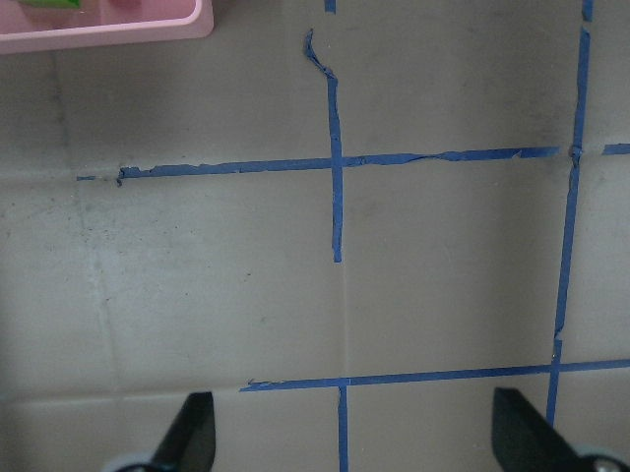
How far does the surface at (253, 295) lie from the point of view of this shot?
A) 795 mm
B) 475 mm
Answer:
B
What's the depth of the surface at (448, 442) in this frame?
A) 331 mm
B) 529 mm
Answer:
B
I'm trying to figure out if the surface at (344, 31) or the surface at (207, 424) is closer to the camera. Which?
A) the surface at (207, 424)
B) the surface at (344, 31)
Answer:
A
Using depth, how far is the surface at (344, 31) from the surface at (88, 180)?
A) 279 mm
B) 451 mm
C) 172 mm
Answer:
A
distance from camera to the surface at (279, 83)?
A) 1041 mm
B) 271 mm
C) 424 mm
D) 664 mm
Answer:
C
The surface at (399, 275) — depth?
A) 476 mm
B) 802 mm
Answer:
A
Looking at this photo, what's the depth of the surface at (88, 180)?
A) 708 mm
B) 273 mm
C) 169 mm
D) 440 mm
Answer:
D
